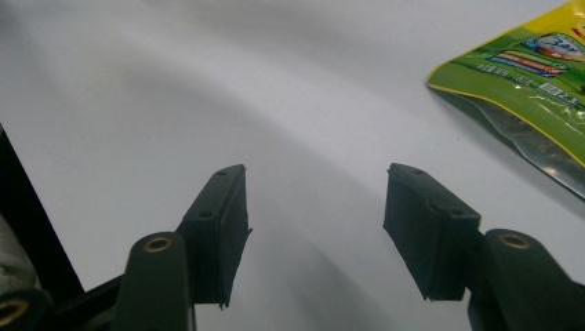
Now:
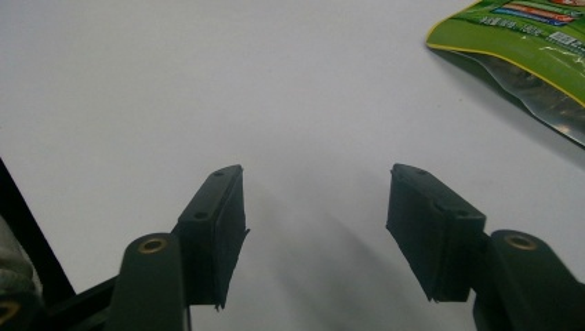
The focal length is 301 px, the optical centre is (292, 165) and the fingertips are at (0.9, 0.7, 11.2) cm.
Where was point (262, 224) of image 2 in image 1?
[266, 231]
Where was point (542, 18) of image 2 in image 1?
[533, 69]
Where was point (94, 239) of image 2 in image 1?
[103, 241]
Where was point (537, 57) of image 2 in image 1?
[528, 105]
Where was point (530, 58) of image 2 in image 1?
[521, 106]
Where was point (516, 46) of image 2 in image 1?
[509, 93]
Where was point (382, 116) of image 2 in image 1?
[385, 150]
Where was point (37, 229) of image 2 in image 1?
[51, 230]
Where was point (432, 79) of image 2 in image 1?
[432, 117]
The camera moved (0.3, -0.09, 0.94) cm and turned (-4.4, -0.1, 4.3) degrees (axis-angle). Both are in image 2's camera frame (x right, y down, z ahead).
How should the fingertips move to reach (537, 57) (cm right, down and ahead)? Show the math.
Same point in image 1: (528, 105)
Lens distortion: small
Without the rotation = (528, 105) rotated by (4.4, 0.1, -4.3) degrees = (528, 62)
Parallax in x = 528 - 537 = -9 px, too small to triangulate
Depth: about 13.9 cm
Right of the camera: about 11.5 cm
Down from the camera: about -5.1 cm
Offset = (right, down, depth) - fingertips = (11.5, -5.1, 13.9) - (0.9, 0.7, 11.2) = (10.6, -5.8, 2.7) cm
Is that point where the fingertips would close? no
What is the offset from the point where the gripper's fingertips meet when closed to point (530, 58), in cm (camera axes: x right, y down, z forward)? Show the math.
Same point in image 1: (521, 106)
Lens distortion: small, but the point shifts too little to triangulate reliably
Depth: about 14.0 cm
Right of the camera = (x - centre x) * depth / focal length = (530 - 292) * 14.0 / 301 = 11.1 cm
Down from the camera = (y - centre y) * depth / focal length = (58 - 165) * 14.0 / 301 = -5.0 cm
Offset = (right, down, depth) - fingertips = (11.1, -5.0, 14.0) - (0.9, 0.7, 11.2) = (10.2, -5.7, 2.8) cm
Is that point where the fingertips would close? no
